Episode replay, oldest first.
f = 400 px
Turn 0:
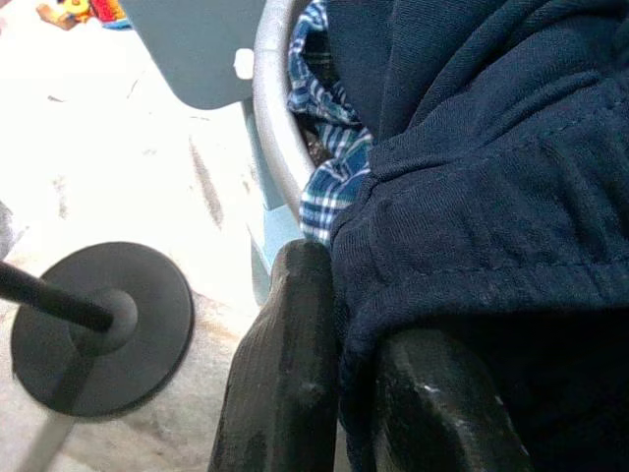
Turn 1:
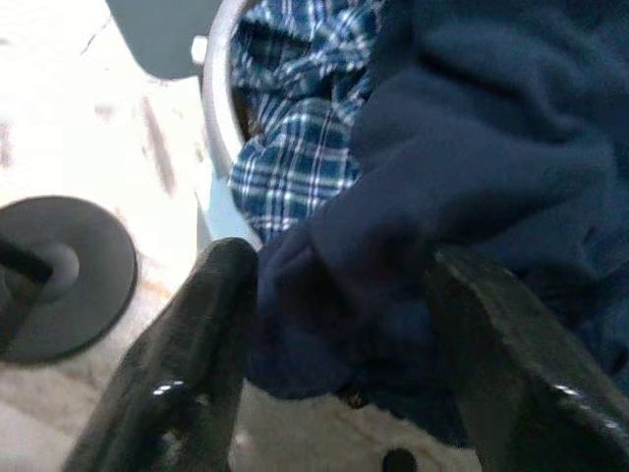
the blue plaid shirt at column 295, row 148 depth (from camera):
18.3 centimetres
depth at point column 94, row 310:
68.1 centimetres
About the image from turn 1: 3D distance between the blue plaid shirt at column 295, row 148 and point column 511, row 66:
9.3 centimetres
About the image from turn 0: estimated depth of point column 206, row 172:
81.0 centimetres
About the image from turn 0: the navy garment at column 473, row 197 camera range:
6.8 centimetres
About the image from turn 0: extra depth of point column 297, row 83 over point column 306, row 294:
9.5 centimetres
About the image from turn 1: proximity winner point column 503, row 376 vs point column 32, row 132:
point column 503, row 376
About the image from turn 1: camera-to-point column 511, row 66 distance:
12.5 centimetres
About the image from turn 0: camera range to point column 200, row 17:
26.9 centimetres
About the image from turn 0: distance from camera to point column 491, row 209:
6.6 centimetres
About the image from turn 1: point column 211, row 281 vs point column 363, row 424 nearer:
point column 211, row 281
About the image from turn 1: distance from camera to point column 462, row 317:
7.7 centimetres
